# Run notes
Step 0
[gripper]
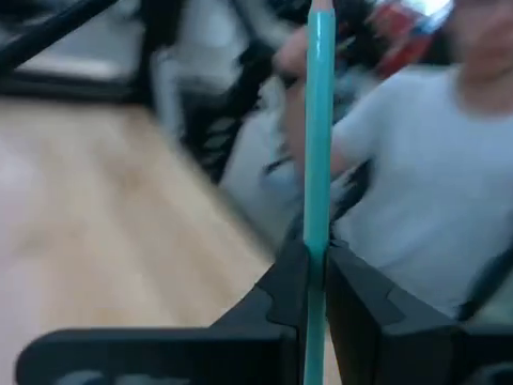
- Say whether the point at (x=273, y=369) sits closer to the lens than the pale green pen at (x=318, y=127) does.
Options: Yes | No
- Yes
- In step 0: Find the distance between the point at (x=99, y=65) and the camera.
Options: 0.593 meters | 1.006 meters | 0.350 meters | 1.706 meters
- 0.593 meters
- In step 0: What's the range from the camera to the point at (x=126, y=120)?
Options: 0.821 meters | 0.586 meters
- 0.586 meters
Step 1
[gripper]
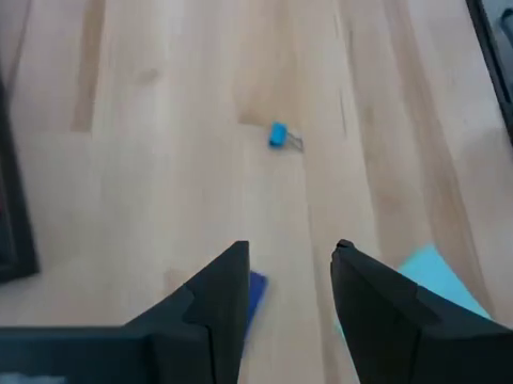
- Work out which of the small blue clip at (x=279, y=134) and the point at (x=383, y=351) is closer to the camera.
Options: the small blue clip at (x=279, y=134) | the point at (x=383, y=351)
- the point at (x=383, y=351)
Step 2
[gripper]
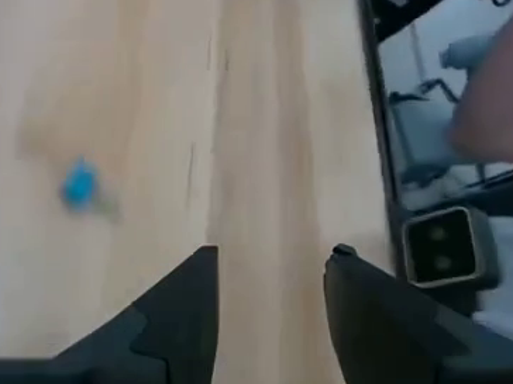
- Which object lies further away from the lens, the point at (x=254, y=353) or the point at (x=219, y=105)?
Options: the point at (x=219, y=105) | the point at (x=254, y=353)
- the point at (x=219, y=105)
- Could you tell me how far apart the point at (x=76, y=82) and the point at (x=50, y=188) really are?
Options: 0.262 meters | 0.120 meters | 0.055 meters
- 0.055 meters
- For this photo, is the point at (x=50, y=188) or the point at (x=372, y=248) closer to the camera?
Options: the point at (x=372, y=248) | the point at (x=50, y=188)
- the point at (x=50, y=188)
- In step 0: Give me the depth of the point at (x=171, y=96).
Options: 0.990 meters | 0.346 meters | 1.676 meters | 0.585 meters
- 0.585 meters
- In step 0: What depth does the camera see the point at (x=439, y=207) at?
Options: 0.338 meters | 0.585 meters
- 0.585 meters
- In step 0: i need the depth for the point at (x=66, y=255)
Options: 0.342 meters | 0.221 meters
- 0.342 meters
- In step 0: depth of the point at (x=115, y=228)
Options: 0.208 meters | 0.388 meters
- 0.388 meters
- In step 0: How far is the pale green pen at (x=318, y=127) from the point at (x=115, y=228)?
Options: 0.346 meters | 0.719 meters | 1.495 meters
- 0.346 meters
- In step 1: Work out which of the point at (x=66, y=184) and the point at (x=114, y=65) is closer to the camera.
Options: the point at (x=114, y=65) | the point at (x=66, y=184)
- the point at (x=66, y=184)
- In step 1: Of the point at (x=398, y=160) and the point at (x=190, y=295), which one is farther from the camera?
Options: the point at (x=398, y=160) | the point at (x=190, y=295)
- the point at (x=398, y=160)
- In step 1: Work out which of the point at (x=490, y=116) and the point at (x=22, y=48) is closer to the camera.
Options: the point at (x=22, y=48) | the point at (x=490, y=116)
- the point at (x=22, y=48)
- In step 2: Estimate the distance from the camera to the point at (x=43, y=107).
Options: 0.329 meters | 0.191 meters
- 0.191 meters
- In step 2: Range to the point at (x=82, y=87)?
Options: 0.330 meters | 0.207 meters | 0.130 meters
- 0.207 meters
